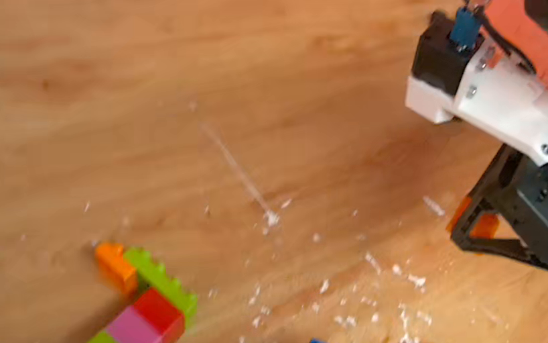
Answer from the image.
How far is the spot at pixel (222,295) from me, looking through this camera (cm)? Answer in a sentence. In this image, the depth of the spot at pixel (222,295) is roughly 37.2 cm.
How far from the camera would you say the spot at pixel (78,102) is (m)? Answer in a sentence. From the lens, the spot at pixel (78,102) is about 0.471 m away.
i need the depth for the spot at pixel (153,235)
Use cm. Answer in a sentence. The spot at pixel (153,235) lies at roughly 39.6 cm from the camera.
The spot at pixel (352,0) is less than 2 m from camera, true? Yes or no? Yes.
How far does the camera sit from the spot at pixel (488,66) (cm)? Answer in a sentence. In this image, the depth of the spot at pixel (488,66) is roughly 23.0 cm.
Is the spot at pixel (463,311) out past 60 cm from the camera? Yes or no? No.
